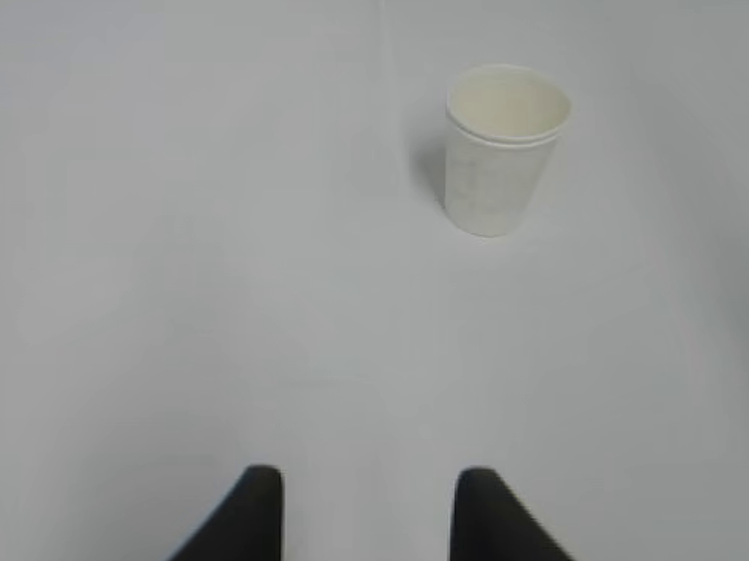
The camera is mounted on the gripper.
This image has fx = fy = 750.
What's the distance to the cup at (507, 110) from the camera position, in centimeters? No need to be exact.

46 cm.

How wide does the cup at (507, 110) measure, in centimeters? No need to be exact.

6 cm.

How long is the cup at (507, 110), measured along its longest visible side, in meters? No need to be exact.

0.10 m.

